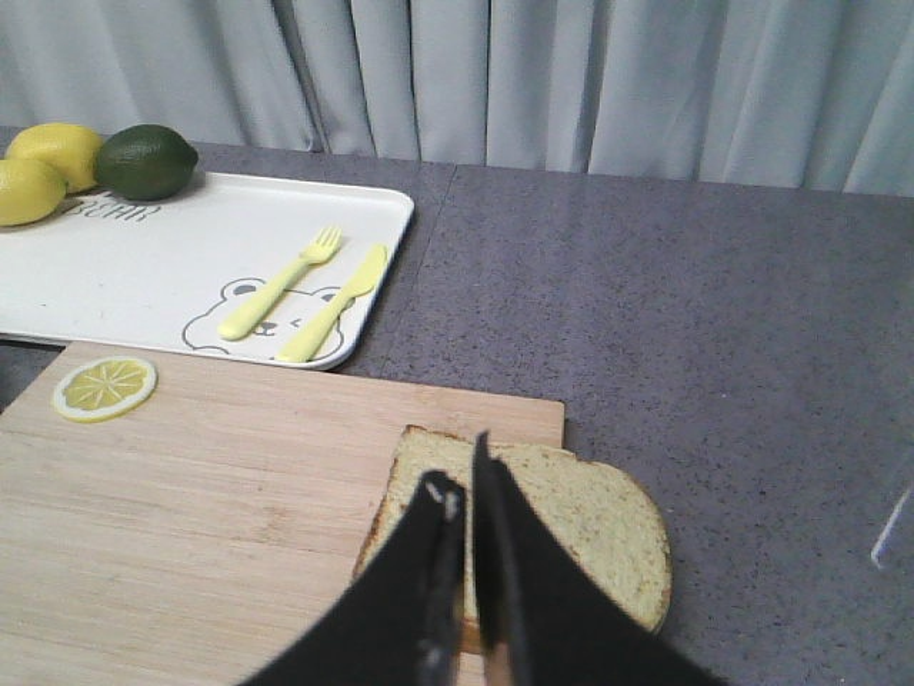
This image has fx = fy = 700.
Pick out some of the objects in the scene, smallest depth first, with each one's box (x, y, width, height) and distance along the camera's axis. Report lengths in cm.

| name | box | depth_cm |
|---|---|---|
| bread slice | [354, 426, 317, 226] | 34.7 |
| wooden cutting board | [0, 343, 564, 343] | 35.5 |
| lemon slice | [51, 356, 106, 67] | 43.3 |
| yellow knife | [276, 244, 111, 119] | 49.4 |
| yellow fork | [217, 226, 124, 114] | 50.4 |
| white tray | [0, 173, 414, 196] | 57.1 |
| yellow lemon | [6, 123, 97, 70] | 64.1 |

